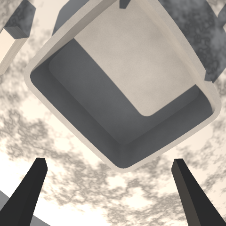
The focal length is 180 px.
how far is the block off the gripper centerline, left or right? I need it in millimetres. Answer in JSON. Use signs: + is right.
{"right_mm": -114}
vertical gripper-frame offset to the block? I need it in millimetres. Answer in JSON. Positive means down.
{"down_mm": -73}
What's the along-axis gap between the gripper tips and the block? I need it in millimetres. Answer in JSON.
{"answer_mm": 82}
